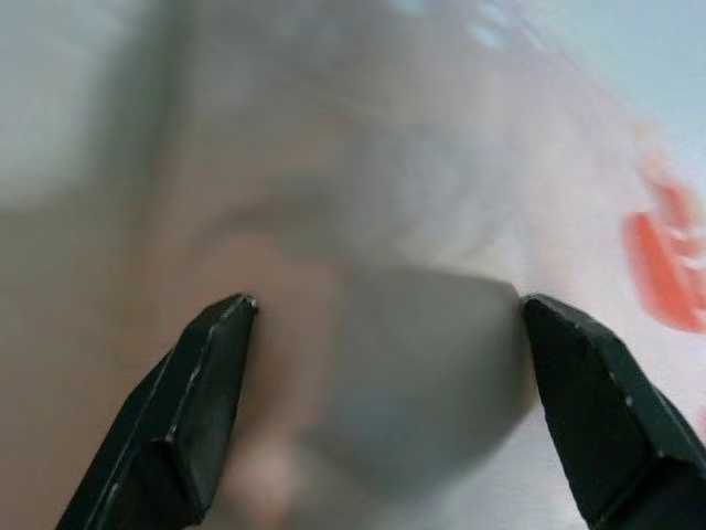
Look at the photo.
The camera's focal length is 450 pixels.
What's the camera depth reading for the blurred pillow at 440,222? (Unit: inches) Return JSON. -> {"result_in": 4.3}
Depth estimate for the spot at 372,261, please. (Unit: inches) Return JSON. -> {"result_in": 4.1}
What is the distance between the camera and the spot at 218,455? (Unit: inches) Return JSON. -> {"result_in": 3.2}
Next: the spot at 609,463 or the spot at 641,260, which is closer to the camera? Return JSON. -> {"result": "spot at 609,463"}
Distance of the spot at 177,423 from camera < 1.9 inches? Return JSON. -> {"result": false}
